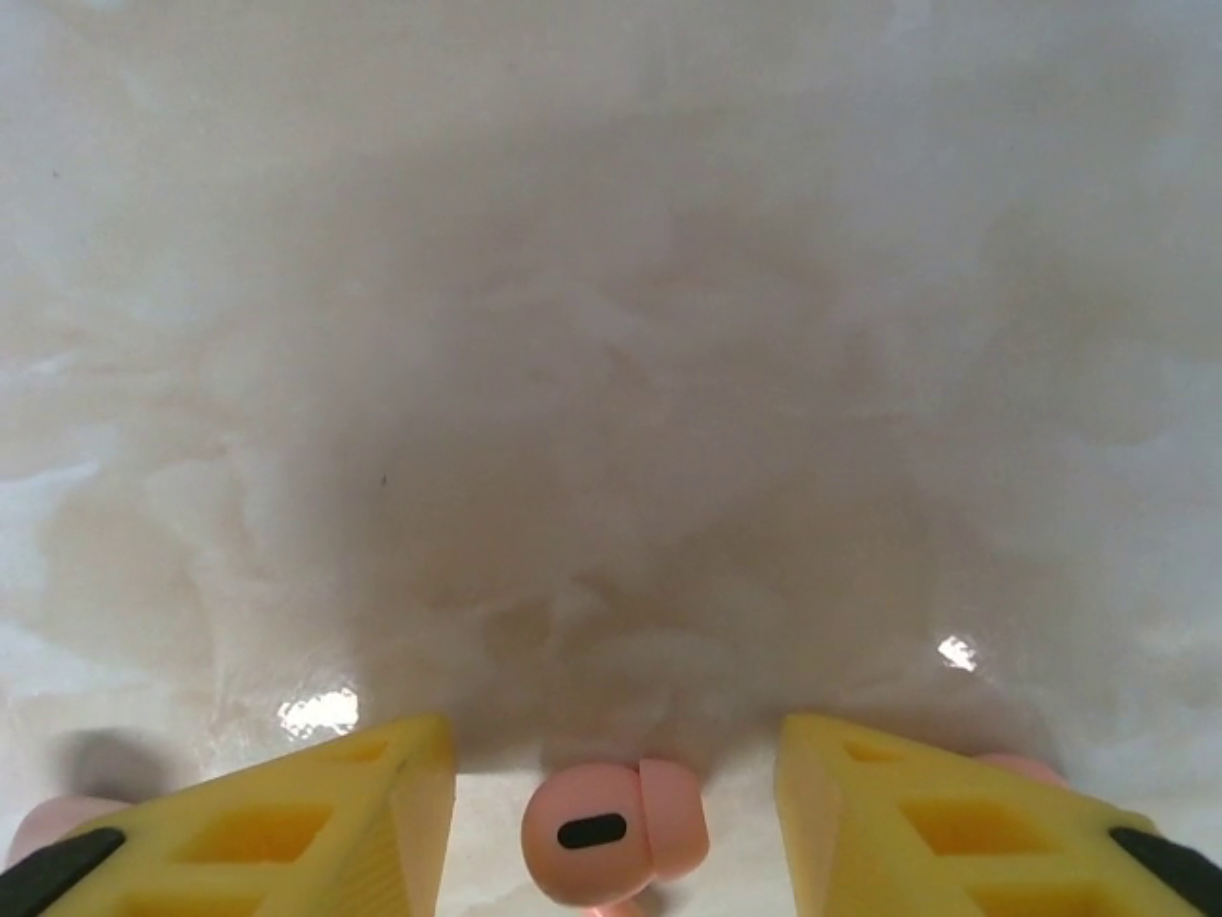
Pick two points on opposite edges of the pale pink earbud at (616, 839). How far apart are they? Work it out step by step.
True size: about 2.1 cm
Endpoints: (524, 846), (707, 834)
Size in the image = sqrt((707 - 524)^2 + (846 - 834)^2) = 183 px
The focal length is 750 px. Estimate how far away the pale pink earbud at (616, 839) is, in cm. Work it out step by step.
Distance = focal length * true size / size in the image = 750 * 2.1 / 183 = 8.6 cm
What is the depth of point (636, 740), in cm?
9.3
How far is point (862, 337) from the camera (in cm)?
7.9
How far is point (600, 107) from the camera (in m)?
0.074
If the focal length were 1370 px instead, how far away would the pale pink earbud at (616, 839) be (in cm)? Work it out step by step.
Distance = focal length * true size / size in the image = 1370 * 2.1 / 183 = 15.7 cm
